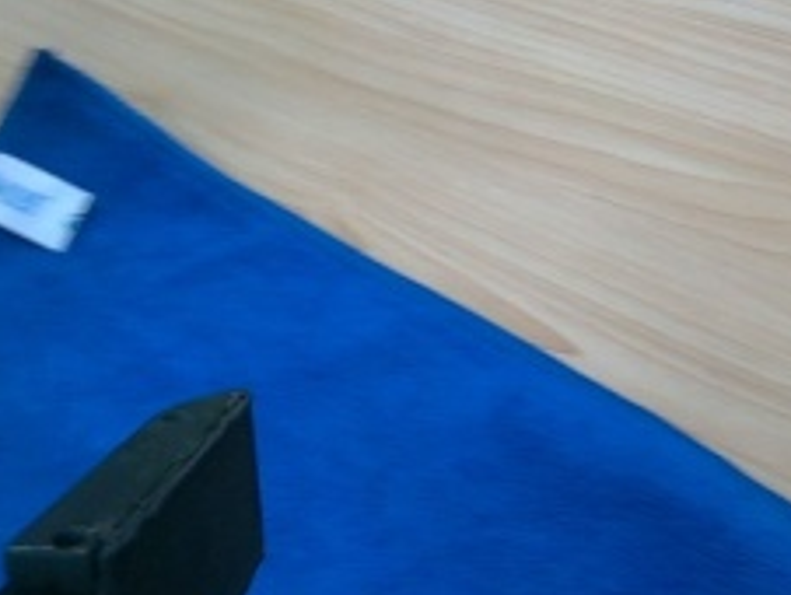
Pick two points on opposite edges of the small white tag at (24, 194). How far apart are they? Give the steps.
Actual size ≈ 2.0 cm
Opposite edges: (7, 230), (36, 170)
Size in pixels = sqrt((36 - 7)^2 + (230 - 170)^2) = 67 px
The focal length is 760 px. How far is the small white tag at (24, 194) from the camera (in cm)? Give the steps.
Distance from the camera = focal length * actual size / size in pixels = 760 * 2.0 / 67 = 22.7 cm
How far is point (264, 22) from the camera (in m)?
0.296
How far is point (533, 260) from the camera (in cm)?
22.4
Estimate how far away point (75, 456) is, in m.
0.194
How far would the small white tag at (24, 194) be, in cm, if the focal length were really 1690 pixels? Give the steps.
Distance from the camera = focal length * actual size / size in pixels = 1690 * 2.0 / 67 = 50.4 cm
